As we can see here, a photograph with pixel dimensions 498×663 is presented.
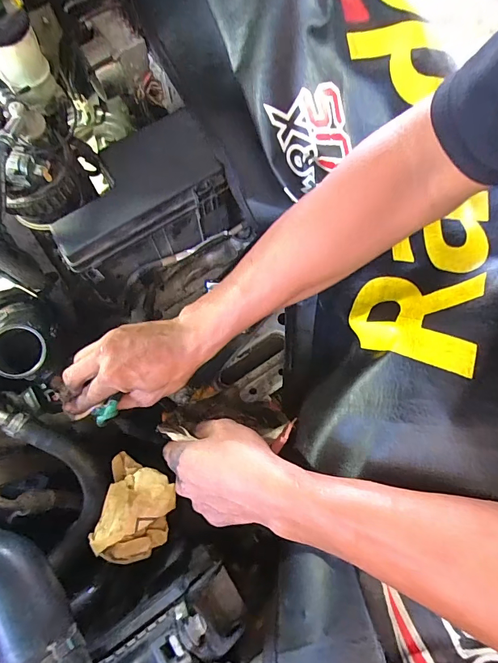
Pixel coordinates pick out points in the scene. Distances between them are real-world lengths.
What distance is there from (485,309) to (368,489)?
17.0 centimetres

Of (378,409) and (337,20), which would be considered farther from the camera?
(337,20)

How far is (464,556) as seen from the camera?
0.796 ft

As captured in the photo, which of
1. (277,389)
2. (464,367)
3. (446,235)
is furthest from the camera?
(277,389)

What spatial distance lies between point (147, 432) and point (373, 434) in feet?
1.064

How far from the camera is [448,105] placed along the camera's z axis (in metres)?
0.238

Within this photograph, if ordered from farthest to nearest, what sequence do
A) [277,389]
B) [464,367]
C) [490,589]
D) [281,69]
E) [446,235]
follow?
[277,389] > [281,69] > [446,235] > [464,367] > [490,589]

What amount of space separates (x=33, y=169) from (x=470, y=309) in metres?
0.415

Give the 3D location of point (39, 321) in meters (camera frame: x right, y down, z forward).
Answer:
(-0.252, -0.012, 0.452)

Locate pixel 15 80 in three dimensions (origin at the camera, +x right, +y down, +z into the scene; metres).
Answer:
(-0.260, -0.280, 0.419)

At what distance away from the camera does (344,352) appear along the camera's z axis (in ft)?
1.271

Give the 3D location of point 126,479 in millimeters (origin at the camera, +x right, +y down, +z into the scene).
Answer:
(-129, 156, 399)

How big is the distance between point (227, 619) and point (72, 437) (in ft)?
0.927

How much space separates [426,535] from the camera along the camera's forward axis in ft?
0.836

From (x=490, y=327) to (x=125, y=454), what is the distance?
379 millimetres

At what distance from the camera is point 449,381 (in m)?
0.296

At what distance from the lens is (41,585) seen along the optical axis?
29.6 centimetres

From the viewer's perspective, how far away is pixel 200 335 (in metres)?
0.377

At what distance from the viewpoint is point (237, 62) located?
1.370 feet

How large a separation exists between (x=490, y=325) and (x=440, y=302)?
4.2 cm

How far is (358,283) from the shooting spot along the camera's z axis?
38.7 cm

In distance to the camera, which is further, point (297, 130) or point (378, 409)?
point (297, 130)
